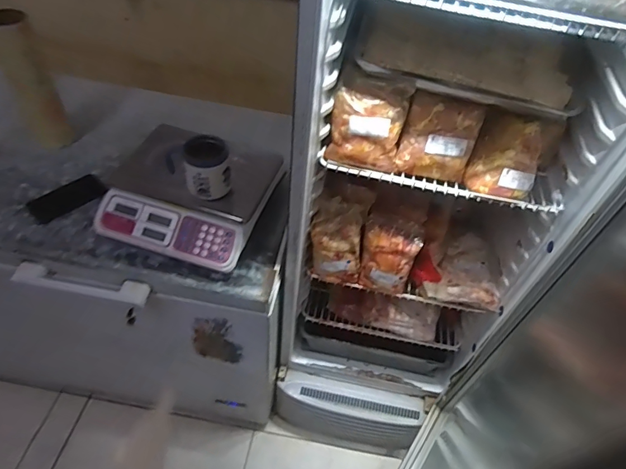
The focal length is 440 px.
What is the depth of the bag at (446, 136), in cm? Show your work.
Edges: (450, 97), (429, 178)
True size ~ 15.0 cm
Size in pixels = sqrt((450 - 429)**2 + (178 - 97)**2) = 84 px
Depth = focal length * true size / size in pixels = 440 * 15.0 / 84 = 78.6 cm
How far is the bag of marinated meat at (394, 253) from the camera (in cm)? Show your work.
Edges: (399, 218), (378, 291)
True size ~ 17.5 cm
Size in pixels = sqrt((399 - 378)**2 + (291 - 218)**2) = 76 px
Depth = focal length * true size / size in pixels = 440 * 17.5 / 76 = 101.3 cm
